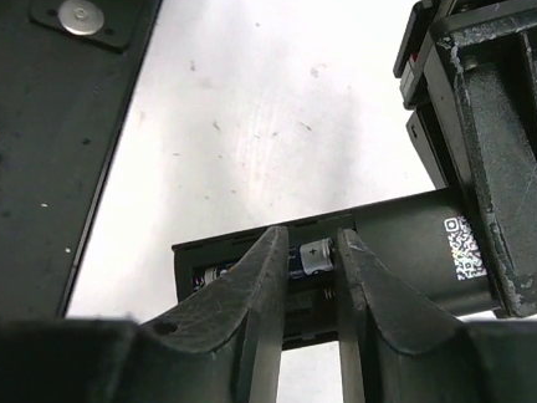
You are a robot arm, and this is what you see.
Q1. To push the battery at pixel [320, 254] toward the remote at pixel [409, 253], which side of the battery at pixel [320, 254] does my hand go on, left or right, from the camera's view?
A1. left

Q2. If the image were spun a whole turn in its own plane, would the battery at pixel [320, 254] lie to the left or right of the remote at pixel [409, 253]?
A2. left

